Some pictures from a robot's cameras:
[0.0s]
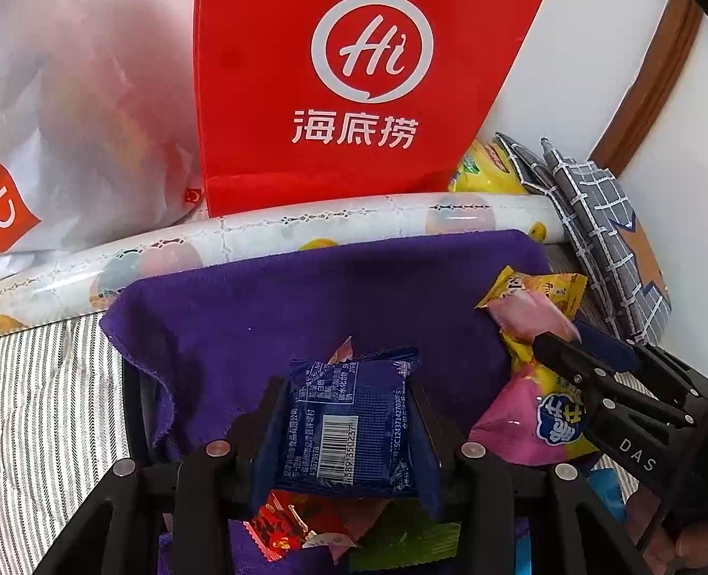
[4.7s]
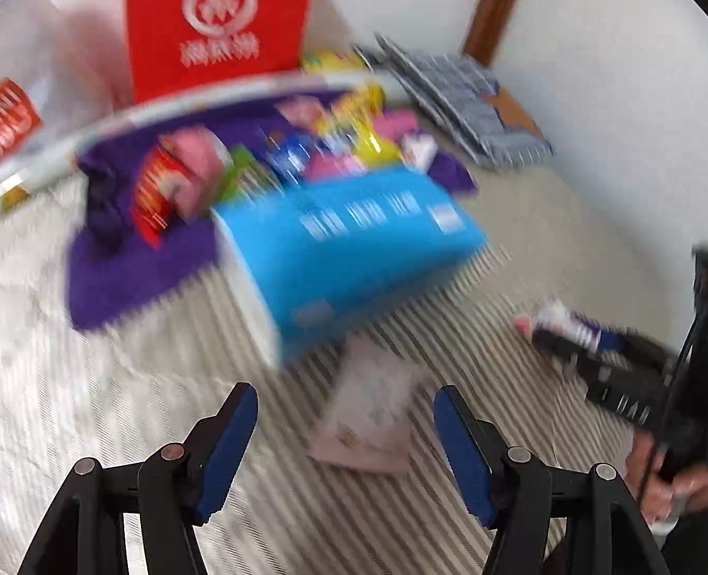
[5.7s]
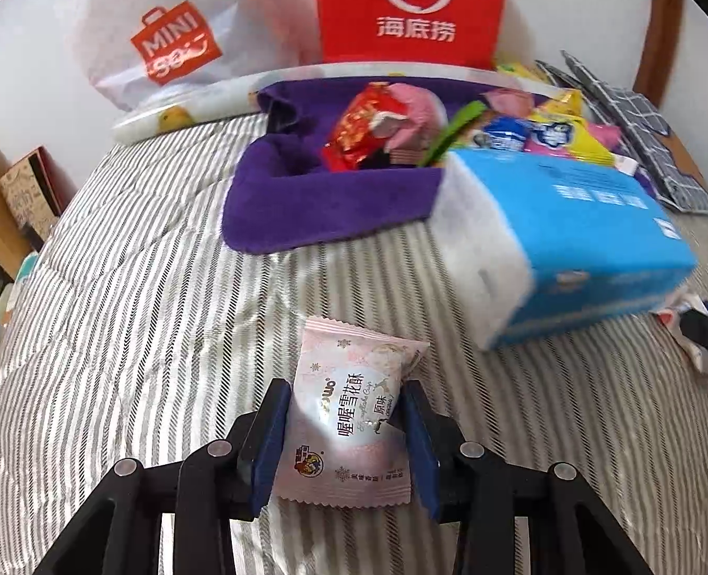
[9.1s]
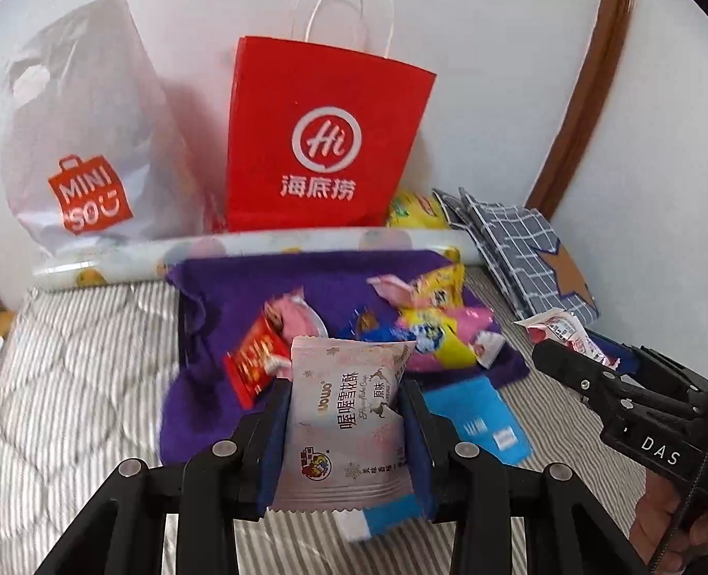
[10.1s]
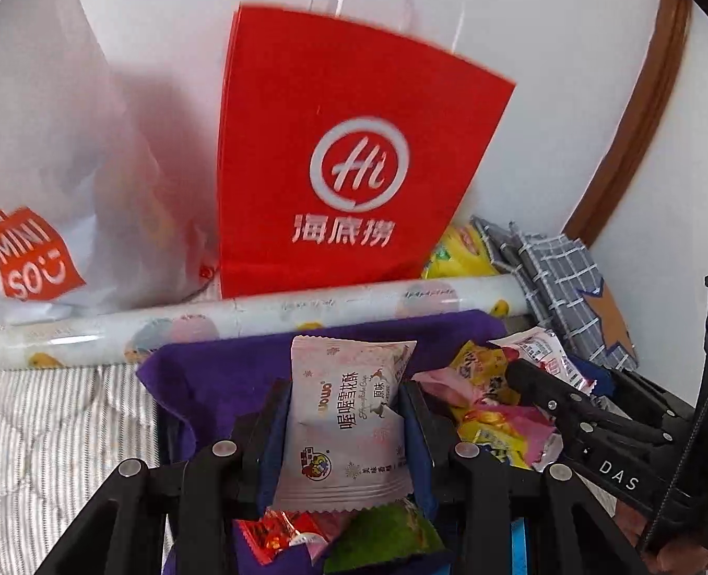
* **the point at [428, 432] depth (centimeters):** 8
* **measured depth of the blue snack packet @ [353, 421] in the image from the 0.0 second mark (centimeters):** 10
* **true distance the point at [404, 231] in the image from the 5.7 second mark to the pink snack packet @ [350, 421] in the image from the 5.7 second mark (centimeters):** 12
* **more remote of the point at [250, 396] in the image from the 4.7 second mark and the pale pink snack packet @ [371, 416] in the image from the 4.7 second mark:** pale pink snack packet @ [371, 416] in the image from the 4.7 second mark
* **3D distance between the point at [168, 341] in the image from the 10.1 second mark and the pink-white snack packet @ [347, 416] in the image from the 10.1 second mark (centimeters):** 18
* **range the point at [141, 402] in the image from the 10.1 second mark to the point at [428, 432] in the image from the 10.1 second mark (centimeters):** 24
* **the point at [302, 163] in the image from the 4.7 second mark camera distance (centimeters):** 25
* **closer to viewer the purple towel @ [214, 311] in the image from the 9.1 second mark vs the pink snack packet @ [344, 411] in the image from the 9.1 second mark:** pink snack packet
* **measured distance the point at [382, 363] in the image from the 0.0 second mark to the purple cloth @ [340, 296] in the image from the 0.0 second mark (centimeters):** 11
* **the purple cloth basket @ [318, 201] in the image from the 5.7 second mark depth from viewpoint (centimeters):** 16
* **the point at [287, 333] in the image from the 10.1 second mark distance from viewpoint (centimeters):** 26
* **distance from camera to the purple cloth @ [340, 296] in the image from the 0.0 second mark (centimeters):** 23
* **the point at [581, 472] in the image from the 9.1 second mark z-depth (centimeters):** 26
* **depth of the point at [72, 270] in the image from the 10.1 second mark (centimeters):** 17
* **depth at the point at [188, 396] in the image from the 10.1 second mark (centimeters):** 22
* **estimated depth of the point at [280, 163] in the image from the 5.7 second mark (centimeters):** 18
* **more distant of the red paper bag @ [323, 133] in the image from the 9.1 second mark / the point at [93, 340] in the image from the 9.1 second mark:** red paper bag @ [323, 133] in the image from the 9.1 second mark
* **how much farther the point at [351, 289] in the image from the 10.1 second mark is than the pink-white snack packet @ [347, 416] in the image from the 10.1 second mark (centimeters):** 19
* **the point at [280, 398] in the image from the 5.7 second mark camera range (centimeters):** 10
